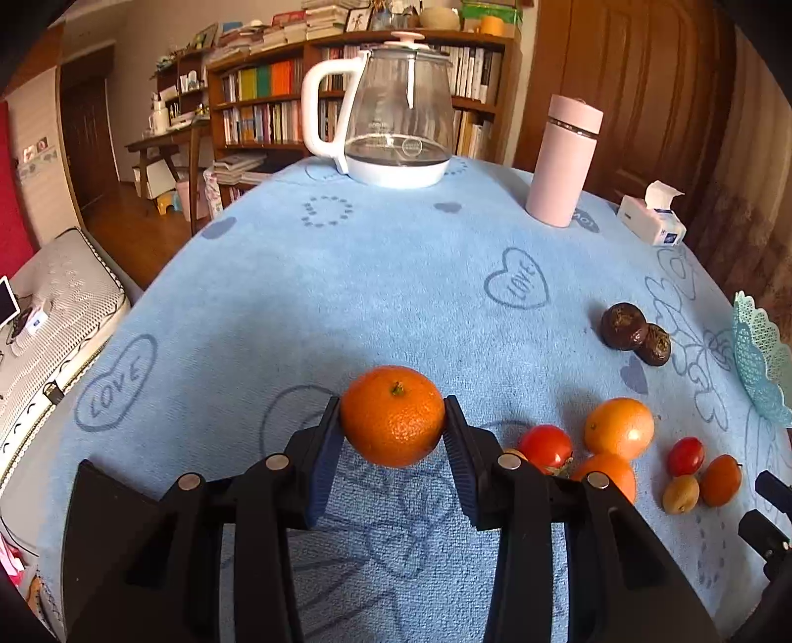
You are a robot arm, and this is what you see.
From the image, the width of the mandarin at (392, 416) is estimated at 3.7 cm.
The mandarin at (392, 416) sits 9.8 cm from the camera.
